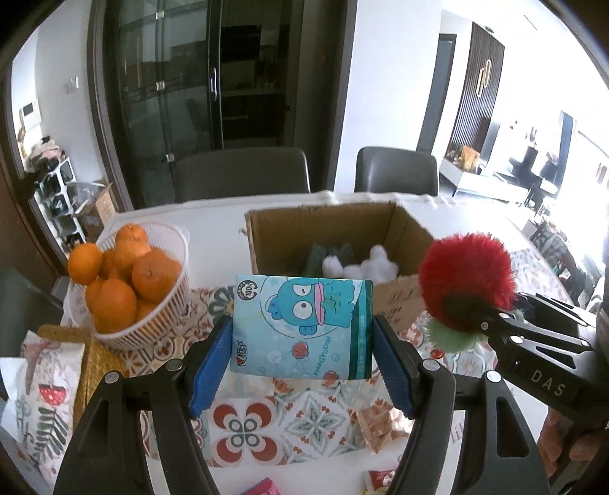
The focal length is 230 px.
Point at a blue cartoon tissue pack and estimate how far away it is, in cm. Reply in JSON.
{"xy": [295, 327], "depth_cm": 10.6}
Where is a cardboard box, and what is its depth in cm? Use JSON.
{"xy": [282, 236], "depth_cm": 33.1}
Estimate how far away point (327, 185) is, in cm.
154.6
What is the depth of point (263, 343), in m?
0.104
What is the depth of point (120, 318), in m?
0.228
